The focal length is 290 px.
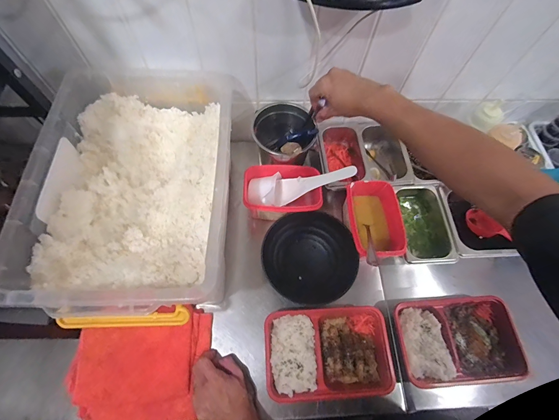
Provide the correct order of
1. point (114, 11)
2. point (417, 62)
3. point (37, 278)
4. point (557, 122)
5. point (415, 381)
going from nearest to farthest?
point (37, 278) → point (114, 11) → point (415, 381) → point (417, 62) → point (557, 122)

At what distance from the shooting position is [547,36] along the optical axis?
2.017ft

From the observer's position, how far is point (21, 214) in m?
0.399

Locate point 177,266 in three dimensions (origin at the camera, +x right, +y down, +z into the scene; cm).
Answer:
(-17.3, 9.5, 48.3)

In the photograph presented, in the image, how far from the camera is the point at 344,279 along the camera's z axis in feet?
1.893

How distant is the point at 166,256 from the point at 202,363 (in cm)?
19.1

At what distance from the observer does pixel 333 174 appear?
0.578m

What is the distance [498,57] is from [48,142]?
823 mm

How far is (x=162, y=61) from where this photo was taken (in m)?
0.514

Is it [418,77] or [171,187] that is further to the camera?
[418,77]

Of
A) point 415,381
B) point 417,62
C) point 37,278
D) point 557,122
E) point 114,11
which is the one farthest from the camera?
point 557,122

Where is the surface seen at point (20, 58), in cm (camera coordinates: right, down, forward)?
(-46.3, -27.0, 51.0)

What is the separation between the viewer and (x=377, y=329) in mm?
532

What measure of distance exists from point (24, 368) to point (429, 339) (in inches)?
29.28

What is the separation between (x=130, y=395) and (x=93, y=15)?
62.5cm

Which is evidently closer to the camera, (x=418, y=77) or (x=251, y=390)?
(x=251, y=390)

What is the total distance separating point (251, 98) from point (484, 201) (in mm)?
466

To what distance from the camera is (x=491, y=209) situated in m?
0.348

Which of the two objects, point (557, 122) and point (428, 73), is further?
point (557, 122)

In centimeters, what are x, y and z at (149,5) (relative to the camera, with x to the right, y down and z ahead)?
(-20.0, -31.5, 44.0)

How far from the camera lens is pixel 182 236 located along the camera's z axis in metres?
0.519

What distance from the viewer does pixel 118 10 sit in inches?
17.45

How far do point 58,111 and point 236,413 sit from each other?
571mm
